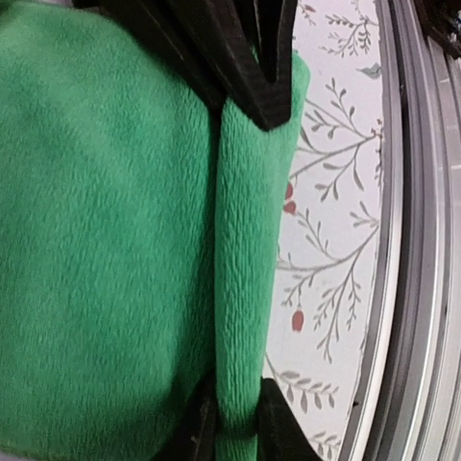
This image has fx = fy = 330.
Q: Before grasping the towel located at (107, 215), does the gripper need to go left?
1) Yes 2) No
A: 1)
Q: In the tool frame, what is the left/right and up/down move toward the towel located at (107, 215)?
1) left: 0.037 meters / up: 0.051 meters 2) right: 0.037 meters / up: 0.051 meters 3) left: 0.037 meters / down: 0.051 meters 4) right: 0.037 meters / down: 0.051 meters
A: 1)
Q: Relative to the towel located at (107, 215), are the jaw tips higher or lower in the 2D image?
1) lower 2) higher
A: 1)
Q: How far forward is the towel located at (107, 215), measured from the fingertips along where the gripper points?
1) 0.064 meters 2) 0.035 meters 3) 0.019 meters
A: 3)
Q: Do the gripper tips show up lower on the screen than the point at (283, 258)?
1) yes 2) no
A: 1)
